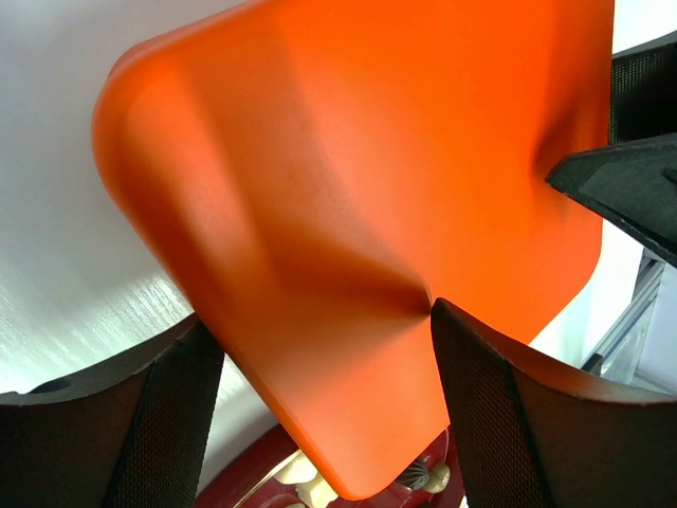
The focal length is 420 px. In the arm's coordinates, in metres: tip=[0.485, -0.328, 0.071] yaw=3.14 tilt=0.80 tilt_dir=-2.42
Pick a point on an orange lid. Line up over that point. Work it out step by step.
Orange lid: pixel (328, 166)
Spot straight below the gripper: (330, 307)
Error right in the picture: about -0.014 m
Error up in the picture: about 0.054 m
Picture right, in the arm's axes = (cos(yaw), sin(yaw)) = (cos(3.14), sin(3.14)) = (-1.000, 0.002)
Picture up, in the arm's axes = (-sin(yaw), cos(yaw)) = (-0.002, -1.000)
Move = error right * picture right + error up * picture up = -0.014 * (-1.000, 0.002) + 0.054 * (-0.002, -1.000) = (0.014, -0.054) m
New position = tip + move = (0.485, -0.328) + (0.014, -0.054) = (0.499, -0.382) m
Distance to move = sqrt(0.014^2 + (-0.054)^2) = 0.056 m
Lined up already (within 0.02 m)? 0.056 >= 0.02, so no
